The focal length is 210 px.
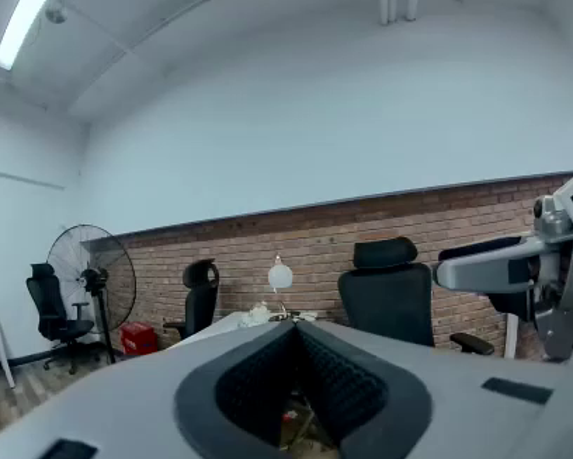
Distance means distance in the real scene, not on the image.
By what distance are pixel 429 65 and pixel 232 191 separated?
63.31 inches

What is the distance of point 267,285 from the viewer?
1463 millimetres

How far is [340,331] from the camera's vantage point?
9.6cm

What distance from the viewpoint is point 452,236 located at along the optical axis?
111.2 centimetres

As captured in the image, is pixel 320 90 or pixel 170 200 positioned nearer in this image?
pixel 320 90

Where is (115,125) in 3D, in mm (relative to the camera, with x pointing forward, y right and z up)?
(1987, -2041, 1207)

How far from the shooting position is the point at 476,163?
94.5cm

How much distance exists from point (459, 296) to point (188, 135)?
2.299 m

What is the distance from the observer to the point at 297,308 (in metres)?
1.390

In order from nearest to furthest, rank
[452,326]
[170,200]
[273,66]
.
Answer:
1. [452,326]
2. [273,66]
3. [170,200]

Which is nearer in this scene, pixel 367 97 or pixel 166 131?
pixel 367 97

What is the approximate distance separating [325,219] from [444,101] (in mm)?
1094

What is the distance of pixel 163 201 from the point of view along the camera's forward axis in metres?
1.633

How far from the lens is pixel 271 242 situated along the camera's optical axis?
1471 mm

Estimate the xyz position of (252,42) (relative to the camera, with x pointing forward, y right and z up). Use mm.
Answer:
(1427, -309, 1578)

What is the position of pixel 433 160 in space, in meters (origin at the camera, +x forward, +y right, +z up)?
(1.033, 0.844, 0.393)

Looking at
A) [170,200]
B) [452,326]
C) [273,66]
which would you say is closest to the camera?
[452,326]

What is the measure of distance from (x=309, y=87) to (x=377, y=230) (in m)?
1.061

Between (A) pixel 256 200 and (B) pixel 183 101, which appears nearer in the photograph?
(A) pixel 256 200

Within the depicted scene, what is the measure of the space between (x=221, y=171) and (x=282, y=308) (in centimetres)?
105.0

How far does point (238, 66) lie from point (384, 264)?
1.832 meters

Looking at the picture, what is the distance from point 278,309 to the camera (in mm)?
1428

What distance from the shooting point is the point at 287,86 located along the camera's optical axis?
131.8cm
